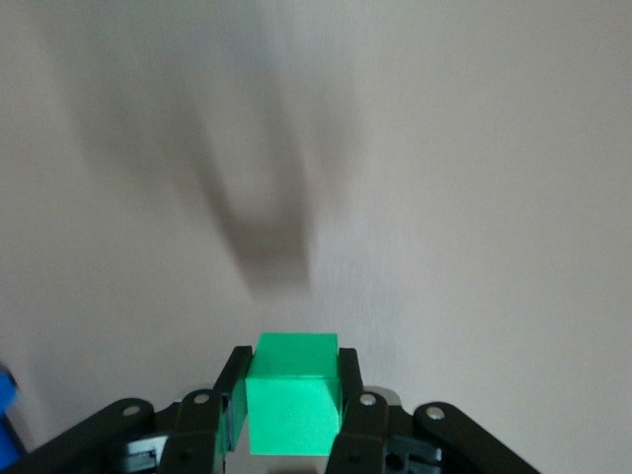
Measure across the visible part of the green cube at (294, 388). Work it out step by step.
Real size: about 4.6 cm
Opposite edges: (294, 333), (294, 455)
Size in the image = 455 - 333 = 122 px
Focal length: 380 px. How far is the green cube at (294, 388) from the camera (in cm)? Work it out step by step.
Depth = focal length * real size / size in the image = 380 * 4.6 / 122 = 14.3 cm
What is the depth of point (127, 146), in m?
0.196
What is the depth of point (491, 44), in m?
0.183
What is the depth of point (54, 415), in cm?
25.5
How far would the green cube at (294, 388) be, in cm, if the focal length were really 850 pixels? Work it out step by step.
Depth = focal length * real size / size in the image = 850 * 4.6 / 122 = 32.0 cm
